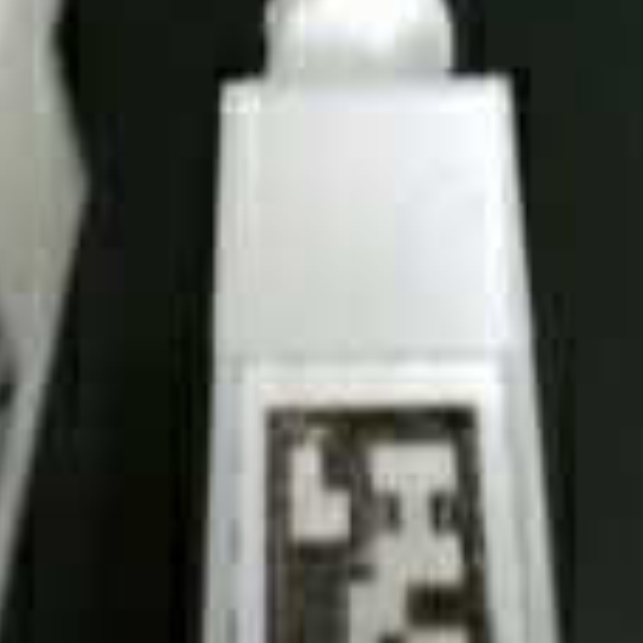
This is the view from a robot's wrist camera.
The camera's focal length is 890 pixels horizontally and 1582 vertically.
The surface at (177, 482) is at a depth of 12.7 centimeters.
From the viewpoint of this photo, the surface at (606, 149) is 14.4 centimeters away.
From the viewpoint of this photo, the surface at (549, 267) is 13.8 centimeters away.
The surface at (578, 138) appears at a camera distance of 14.4 centimeters.
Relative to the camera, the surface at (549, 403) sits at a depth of 13.2 centimeters.
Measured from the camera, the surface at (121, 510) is 12.6 centimeters away.
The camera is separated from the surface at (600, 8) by 15.1 centimeters.
